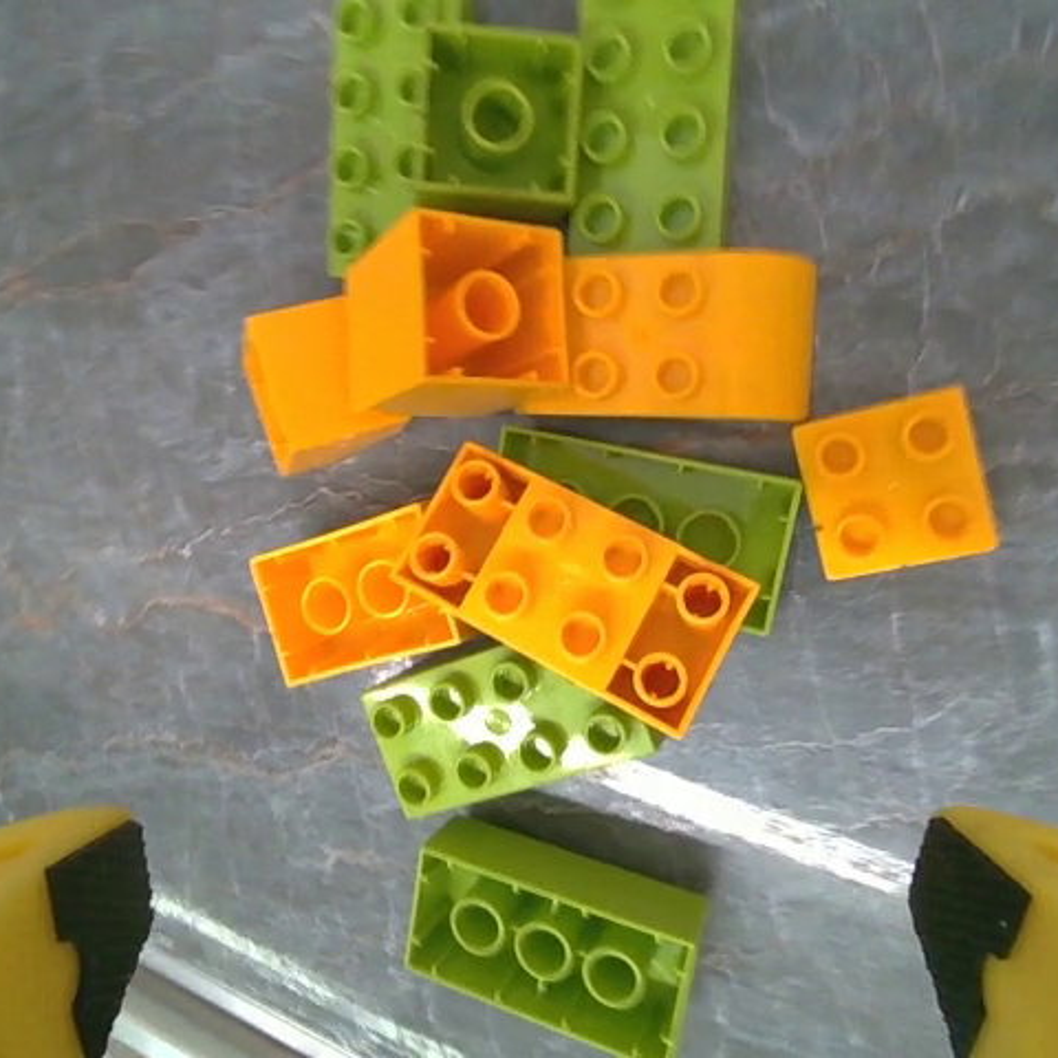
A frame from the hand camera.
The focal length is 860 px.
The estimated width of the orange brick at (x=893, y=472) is 1.3 in.
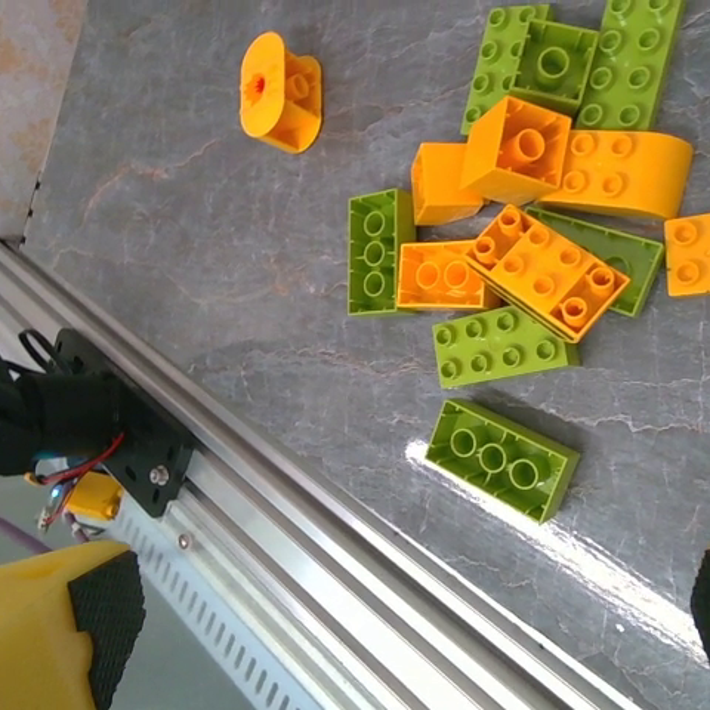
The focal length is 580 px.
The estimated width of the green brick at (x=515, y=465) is 1.3 in.
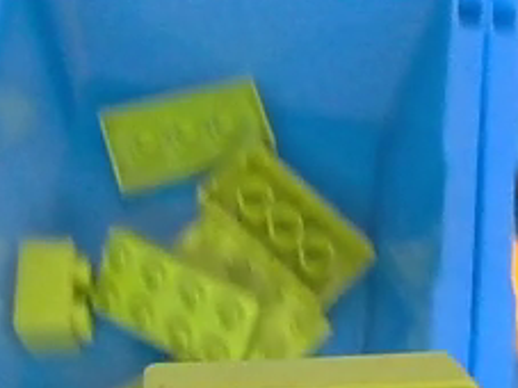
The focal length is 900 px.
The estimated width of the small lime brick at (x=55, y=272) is 1.0 in.
